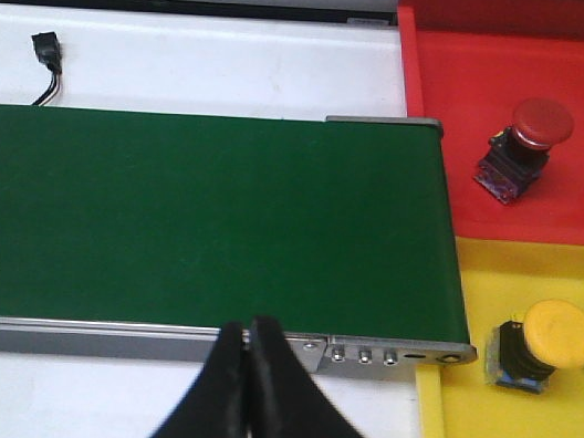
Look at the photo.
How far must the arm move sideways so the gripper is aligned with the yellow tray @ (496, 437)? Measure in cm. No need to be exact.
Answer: 15 cm right.
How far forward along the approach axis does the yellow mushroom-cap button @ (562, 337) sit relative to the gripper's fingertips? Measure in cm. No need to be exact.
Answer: 15 cm.
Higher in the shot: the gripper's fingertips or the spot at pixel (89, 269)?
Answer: The spot at pixel (89, 269).
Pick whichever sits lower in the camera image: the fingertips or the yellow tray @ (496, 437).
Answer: The yellow tray @ (496, 437).
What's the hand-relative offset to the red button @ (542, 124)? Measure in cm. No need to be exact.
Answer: 19 cm right; 0 cm up; 25 cm forward.
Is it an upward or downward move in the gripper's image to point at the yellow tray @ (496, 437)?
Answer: Down.
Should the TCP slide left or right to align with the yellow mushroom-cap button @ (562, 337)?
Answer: Right.
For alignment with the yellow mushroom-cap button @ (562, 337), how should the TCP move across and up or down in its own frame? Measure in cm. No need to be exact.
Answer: 16 cm right; 9 cm down.
